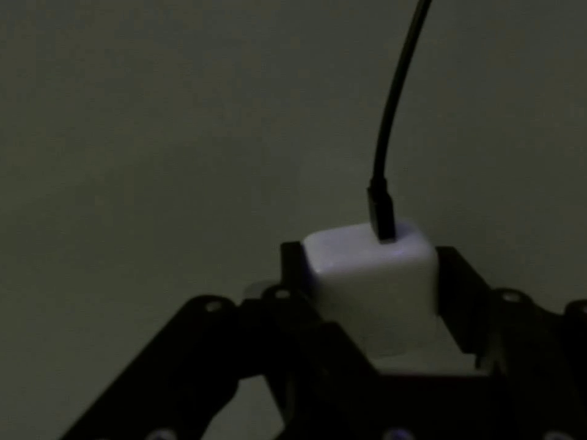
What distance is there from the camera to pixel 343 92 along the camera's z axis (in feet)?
0.545

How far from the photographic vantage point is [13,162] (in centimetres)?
18.4

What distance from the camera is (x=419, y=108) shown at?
169mm

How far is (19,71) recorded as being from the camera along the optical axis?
0.164 m

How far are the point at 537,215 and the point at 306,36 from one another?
12.4 cm

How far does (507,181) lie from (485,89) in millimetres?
42

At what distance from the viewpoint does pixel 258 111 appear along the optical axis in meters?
0.170

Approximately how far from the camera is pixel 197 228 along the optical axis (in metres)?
0.200

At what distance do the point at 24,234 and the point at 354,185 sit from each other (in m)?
0.150

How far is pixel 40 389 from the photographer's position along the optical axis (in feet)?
0.866

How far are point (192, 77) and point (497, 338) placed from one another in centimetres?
13.0

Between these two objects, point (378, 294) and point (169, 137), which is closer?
point (378, 294)

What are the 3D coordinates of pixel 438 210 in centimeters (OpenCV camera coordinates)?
(6.2, -0.4, 19.3)

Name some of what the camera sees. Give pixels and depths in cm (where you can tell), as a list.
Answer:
- plug (380, 299): 15.4 cm
- cord (388, 122)

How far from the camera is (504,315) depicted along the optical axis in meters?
0.112

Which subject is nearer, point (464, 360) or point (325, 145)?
point (325, 145)

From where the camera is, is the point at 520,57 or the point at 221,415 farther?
the point at 221,415

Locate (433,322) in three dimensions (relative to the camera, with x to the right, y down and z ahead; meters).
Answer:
(0.050, 0.037, 0.160)
